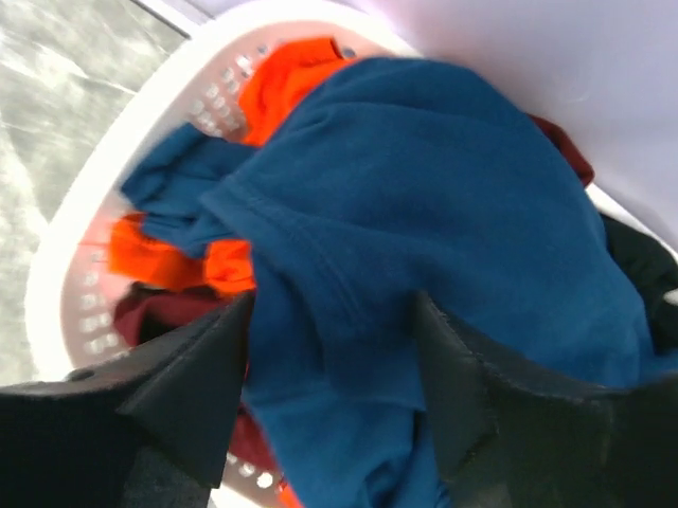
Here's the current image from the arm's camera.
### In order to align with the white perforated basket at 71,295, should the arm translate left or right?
Left.

